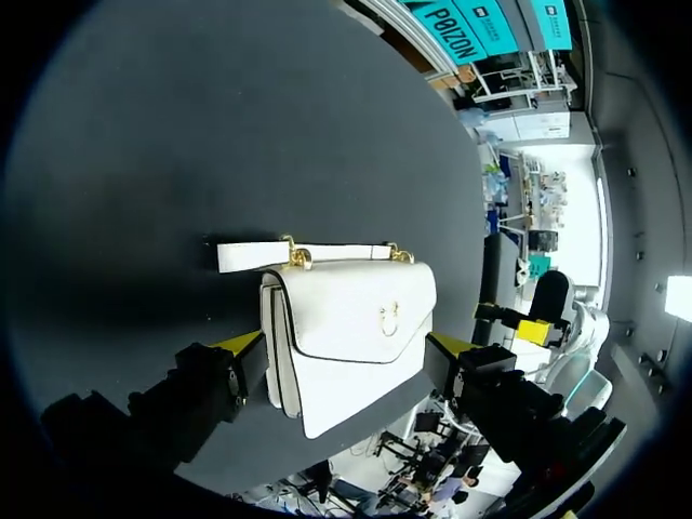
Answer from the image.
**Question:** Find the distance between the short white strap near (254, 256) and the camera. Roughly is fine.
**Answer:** Approximately 13 cm.

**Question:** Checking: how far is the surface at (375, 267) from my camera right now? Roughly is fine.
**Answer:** Estimated at 21 cm.

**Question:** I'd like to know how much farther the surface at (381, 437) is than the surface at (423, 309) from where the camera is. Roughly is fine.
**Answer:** Depth difference is 145 cm.

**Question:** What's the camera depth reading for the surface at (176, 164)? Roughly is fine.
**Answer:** Approximately 12 cm.

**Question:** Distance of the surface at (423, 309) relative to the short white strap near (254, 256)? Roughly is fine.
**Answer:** Best guess: 19 cm.

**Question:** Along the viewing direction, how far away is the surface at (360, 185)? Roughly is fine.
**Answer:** Its depth is about 25 cm.

